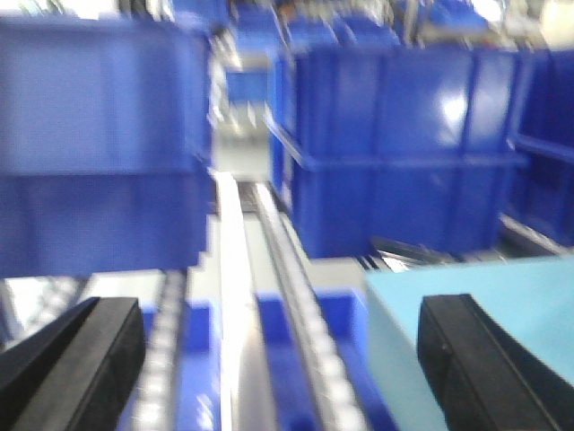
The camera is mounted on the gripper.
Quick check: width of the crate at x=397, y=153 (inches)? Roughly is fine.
12 in.

